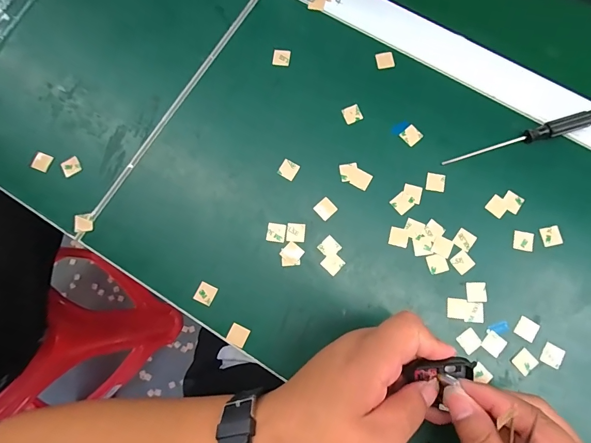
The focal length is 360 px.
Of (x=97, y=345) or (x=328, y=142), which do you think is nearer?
(x=328, y=142)

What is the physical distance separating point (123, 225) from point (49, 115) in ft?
0.414

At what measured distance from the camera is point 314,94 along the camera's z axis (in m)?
0.328

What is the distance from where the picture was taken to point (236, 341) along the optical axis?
0.293 meters

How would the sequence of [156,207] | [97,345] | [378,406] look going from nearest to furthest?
[378,406] → [156,207] → [97,345]

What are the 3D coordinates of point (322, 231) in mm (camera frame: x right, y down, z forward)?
(24, 8, 301)

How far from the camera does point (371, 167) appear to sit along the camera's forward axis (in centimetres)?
30.7

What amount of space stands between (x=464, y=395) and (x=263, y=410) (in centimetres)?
12.9

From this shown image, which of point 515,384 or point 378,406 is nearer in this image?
point 378,406

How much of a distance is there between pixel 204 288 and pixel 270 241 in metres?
0.067

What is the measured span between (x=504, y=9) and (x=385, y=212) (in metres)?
0.242

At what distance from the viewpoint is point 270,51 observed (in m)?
0.338

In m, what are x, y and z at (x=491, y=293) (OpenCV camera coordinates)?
(0.158, 0.058, 0.278)

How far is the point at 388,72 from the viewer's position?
12.72 inches

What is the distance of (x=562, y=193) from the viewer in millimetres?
283

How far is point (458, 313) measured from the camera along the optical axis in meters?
0.277

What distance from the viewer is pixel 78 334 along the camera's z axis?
70.5 cm

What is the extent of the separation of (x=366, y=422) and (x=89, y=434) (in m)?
0.195

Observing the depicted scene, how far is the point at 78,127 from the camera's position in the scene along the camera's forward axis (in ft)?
1.134

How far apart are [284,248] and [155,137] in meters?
0.157

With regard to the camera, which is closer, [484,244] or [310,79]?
[484,244]

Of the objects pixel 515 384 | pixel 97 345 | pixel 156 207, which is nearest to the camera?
pixel 515 384

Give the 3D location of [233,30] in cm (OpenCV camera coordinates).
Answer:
(-5.8, -18.2, 34.5)
